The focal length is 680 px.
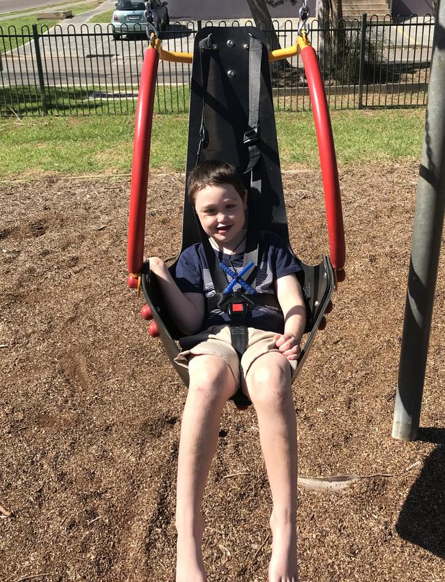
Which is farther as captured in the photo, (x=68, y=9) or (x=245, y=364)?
(x=68, y=9)

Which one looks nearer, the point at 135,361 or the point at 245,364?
the point at 245,364

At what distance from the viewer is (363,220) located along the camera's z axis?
555cm

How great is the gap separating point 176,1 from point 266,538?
23516 mm

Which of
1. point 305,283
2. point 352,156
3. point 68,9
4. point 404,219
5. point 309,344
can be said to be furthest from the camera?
point 68,9

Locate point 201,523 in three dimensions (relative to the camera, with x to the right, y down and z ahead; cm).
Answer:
(-6, 68, 199)

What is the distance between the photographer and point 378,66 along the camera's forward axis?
1284 cm

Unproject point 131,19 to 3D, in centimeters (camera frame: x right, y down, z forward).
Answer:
(-262, -778, 1945)

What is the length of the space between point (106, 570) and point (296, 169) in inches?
201

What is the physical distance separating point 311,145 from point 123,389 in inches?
198

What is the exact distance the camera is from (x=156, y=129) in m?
8.91

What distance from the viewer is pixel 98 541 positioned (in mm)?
2672

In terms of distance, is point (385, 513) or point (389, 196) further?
point (389, 196)

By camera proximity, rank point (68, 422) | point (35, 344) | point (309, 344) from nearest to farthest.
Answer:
point (309, 344)
point (68, 422)
point (35, 344)

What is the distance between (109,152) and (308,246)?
3634 millimetres

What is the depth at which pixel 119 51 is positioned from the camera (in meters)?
18.8

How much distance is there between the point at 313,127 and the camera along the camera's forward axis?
8789 millimetres

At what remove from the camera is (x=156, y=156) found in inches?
295

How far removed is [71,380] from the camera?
3.68 metres

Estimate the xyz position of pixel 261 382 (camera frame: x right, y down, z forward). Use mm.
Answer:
(120, 280, 2076)

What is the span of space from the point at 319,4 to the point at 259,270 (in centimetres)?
1047

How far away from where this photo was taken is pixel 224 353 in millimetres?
2256

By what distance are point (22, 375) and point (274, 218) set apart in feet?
5.61
